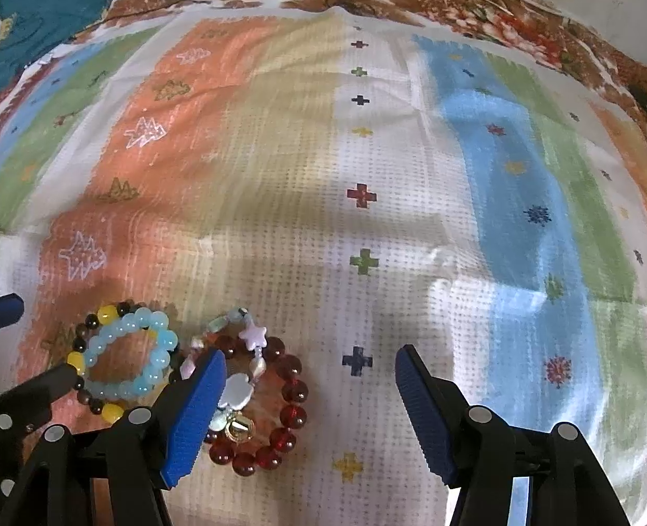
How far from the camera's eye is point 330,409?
0.506 ft

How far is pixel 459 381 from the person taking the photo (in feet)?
0.522

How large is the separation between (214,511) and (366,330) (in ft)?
0.442

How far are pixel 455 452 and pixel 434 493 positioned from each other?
100mm

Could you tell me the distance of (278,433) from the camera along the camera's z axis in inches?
5.65

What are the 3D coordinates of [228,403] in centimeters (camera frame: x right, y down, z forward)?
(-4.9, 7.3, 14.8)

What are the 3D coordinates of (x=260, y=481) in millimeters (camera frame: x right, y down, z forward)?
(-32, 114, 136)

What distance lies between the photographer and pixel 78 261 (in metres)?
0.178

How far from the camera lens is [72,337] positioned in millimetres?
160

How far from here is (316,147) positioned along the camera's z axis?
231 mm

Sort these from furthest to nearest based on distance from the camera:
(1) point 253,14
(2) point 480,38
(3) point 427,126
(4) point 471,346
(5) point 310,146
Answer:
(2) point 480,38, (1) point 253,14, (3) point 427,126, (5) point 310,146, (4) point 471,346

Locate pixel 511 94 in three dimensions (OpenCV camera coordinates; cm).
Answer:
(24.0, -21.8, 31.5)

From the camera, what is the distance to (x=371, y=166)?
0.225 meters

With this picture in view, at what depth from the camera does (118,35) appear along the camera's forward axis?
0.362 meters

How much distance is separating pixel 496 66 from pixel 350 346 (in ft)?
1.476

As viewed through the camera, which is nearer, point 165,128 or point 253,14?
point 165,128

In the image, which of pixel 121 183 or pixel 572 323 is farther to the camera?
pixel 121 183

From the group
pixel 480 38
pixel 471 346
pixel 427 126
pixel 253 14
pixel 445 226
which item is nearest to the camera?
pixel 471 346

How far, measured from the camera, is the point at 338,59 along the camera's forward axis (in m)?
0.298

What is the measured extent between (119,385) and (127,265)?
79 mm

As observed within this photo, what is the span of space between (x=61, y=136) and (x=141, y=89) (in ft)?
0.344

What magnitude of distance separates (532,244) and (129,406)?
0.945ft
